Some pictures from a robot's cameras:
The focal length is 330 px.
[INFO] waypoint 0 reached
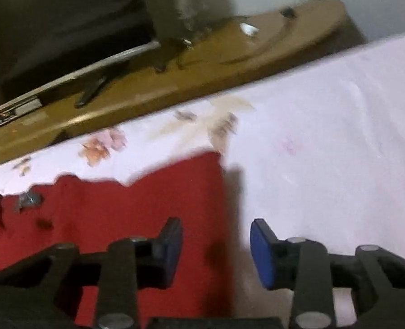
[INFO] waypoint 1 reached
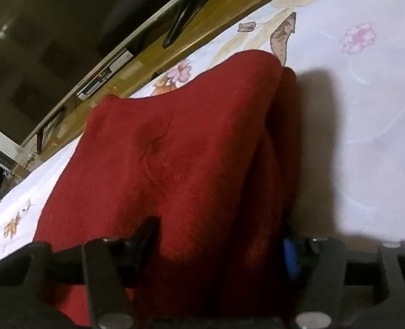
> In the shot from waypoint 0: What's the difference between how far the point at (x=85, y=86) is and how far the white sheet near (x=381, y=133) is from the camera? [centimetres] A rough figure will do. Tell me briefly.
Around 62 cm, I think.
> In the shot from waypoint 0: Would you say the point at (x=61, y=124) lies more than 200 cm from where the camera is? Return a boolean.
false
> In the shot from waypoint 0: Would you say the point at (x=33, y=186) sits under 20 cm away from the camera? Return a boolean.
false
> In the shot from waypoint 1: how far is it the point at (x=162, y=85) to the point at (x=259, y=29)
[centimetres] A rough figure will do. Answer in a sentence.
It comes to 14 cm.
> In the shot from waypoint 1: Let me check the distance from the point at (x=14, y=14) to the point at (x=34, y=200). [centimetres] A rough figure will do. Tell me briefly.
Straight line: 67 cm.
